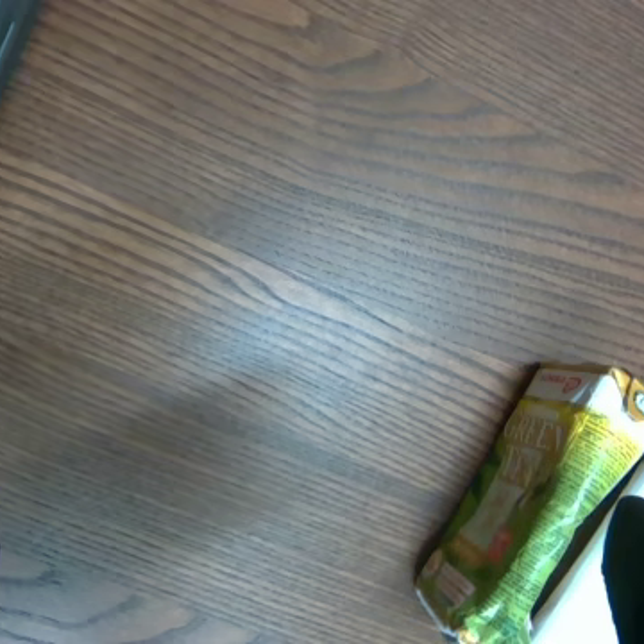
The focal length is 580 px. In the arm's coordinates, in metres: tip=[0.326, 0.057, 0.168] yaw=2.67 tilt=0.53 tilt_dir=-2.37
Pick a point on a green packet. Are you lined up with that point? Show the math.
Green packet: at (587, 419)
Where the gripper would land: (218, 412)
Error right in the picture ≈ 0.151 m
Error up in the picture ≈ 0.001 m
Picture right, in the arm's axes = (cos(yaw), sin(yaw)) = (cos(2.67), sin(2.67)) = (-0.891, 0.454)
Picture up, in the arm's axes = (-sin(yaw), cos(yaw)) = (-0.454, -0.891)
Move = error right × picture right + error up × picture up = 0.151 × (-0.891, 0.454) + 0.001 × (-0.454, -0.891) = (-0.135, 0.068) m
Goal = tip + move = (0.326, 0.057) + (-0.135, 0.068) = (0.191, 0.125) m
Distance to move = √((-0.135)² + 0.068²) = 0.151 m
Lined up (within 0.02 m)? 0.151 ≥ 0.02, so no
